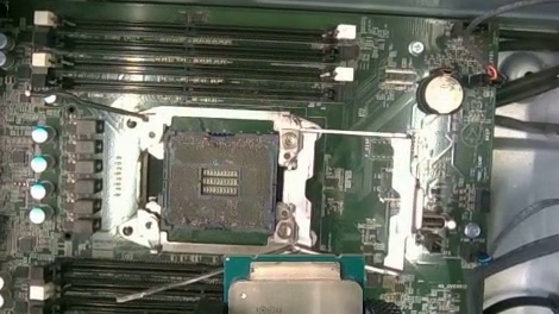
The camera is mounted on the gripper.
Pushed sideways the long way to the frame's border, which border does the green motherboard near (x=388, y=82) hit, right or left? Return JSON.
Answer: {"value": "left"}
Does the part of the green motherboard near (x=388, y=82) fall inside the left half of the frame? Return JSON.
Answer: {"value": "no"}
